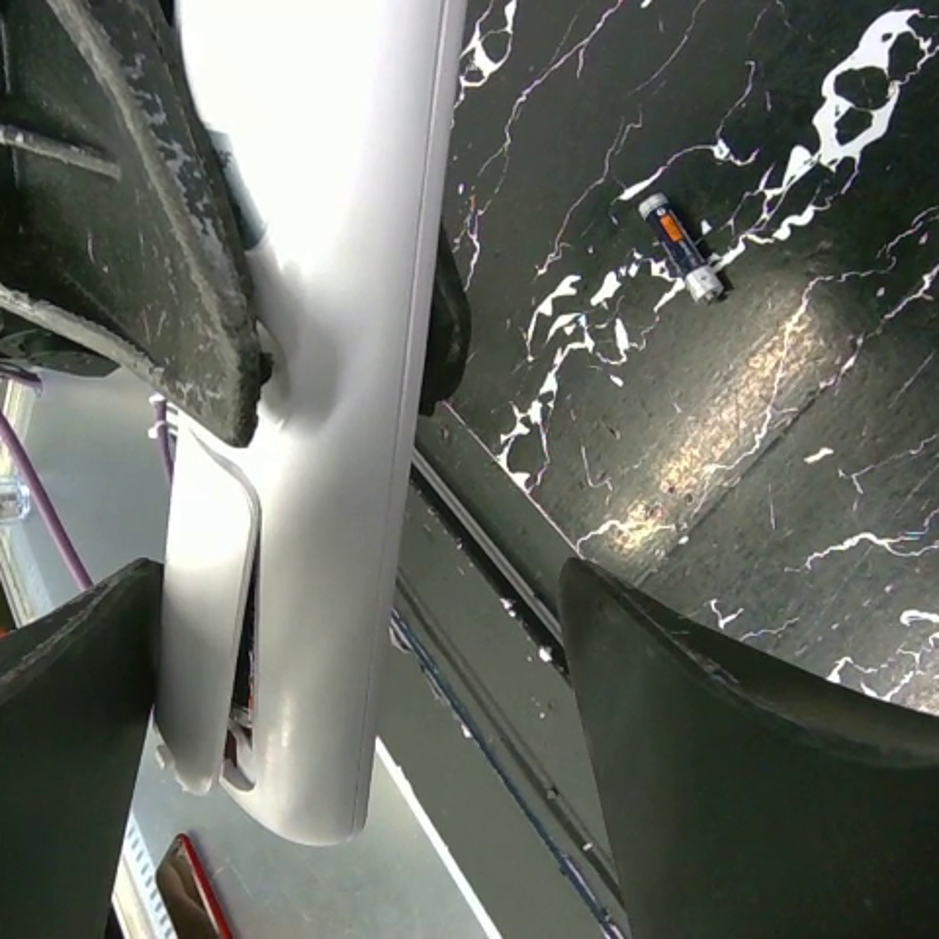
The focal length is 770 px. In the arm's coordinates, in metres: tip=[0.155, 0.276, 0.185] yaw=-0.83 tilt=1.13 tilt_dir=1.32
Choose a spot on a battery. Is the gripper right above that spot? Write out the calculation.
Battery: pixel (687, 259)
Going straight down, the gripper lands at: (752, 529)
Gap right in the picture ≈ -0.017 m
Gap up in the picture ≈ 0.094 m
Picture right, in the arm's axes = (cos(yaw), sin(yaw)) = (cos(-0.83), sin(-0.83)) = (0.675, -0.738)
Picture up, in the arm's axes = (-sin(yaw), cos(yaw)) = (0.738, 0.675)
Move = gap right * picture right + gap up * picture up = -0.017 * (0.675, -0.738) + 0.094 * (0.738, 0.675) = (0.058, 0.076) m
Target = tip + move = (0.155, 0.276) + (0.058, 0.076) = (0.213, 0.352) m
Distance to move = sqrt(0.058^2 + 0.076^2) = 0.096 m
Lined up (within 0.02 m)? 0.096 >= 0.02, so no
